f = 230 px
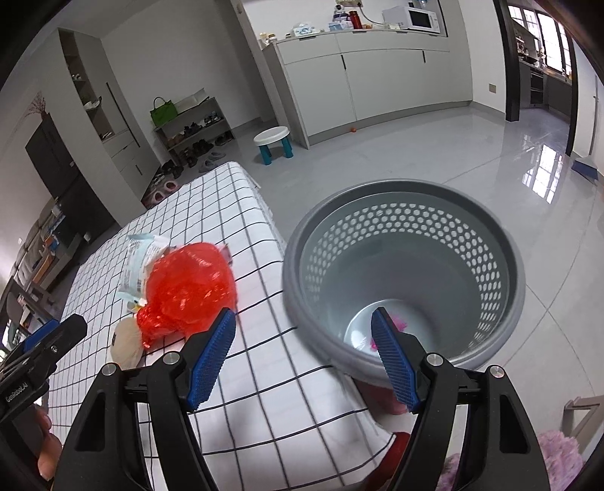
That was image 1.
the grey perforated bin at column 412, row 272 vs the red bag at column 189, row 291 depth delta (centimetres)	16.8
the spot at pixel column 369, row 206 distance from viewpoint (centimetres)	31.5
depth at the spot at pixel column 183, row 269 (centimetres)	19.8
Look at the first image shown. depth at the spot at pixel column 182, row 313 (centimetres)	19.3
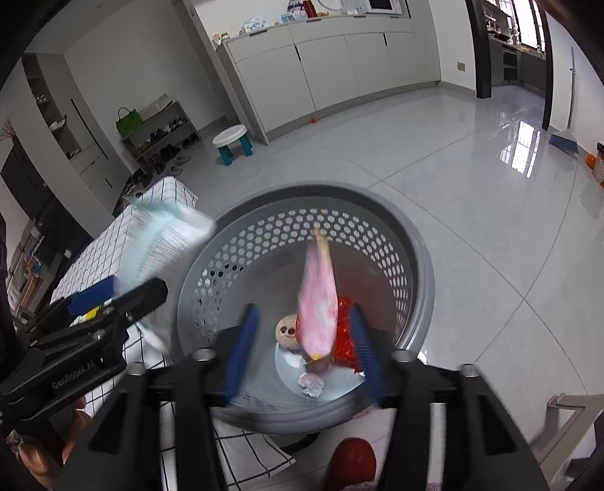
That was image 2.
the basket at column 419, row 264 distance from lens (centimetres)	16.1
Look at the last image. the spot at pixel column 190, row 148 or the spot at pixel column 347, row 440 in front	spot at pixel column 347, row 440
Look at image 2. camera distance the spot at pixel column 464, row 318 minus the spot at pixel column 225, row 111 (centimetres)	-187.6
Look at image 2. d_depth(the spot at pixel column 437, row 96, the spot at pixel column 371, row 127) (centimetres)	20.2
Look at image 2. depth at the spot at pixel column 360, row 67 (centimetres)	129.4
